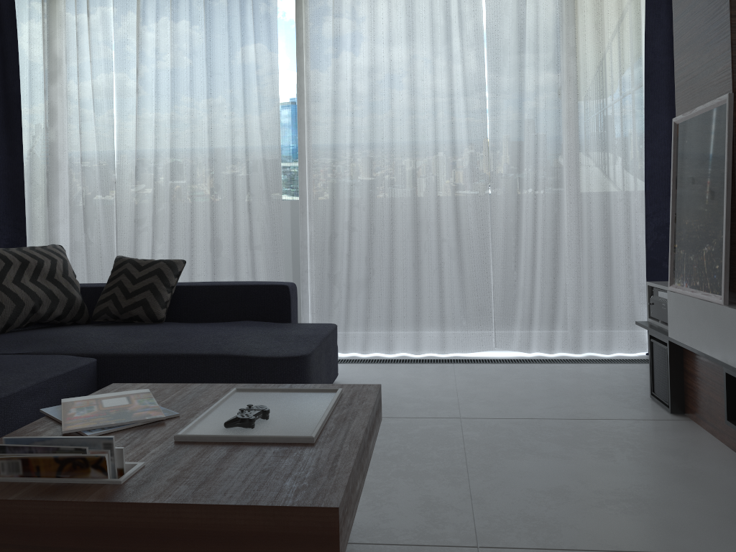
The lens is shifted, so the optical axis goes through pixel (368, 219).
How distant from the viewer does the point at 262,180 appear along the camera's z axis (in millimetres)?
4062

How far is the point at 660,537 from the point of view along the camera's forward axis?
1578 mm

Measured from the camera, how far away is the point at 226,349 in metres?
2.58

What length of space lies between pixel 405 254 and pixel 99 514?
297cm

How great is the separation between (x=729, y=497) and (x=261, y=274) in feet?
9.32

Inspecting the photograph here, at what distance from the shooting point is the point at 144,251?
13.6ft

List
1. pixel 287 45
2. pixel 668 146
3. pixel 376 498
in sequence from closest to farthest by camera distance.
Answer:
pixel 376 498 < pixel 668 146 < pixel 287 45

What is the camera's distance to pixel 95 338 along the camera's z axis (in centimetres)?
277

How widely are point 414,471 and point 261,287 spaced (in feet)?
5.17

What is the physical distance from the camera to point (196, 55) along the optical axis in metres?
4.12

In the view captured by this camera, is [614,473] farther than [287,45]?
No

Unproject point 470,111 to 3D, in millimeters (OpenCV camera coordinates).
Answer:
(623, -658, 3860)

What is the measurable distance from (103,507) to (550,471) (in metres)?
1.44

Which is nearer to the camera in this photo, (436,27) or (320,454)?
(320,454)

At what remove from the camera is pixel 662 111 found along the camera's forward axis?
3.74 metres

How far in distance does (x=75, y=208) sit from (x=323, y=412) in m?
3.26

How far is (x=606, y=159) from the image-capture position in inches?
147

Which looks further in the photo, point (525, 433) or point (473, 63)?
point (473, 63)

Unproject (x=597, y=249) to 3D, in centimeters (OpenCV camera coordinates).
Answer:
(137, 18, 378)

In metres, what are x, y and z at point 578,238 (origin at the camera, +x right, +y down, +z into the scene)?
(1.25, 0.12, 3.77)

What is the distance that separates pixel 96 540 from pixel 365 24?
11.3 feet

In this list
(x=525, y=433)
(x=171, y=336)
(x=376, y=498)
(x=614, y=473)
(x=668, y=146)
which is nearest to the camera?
(x=376, y=498)

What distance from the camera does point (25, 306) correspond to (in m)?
3.11
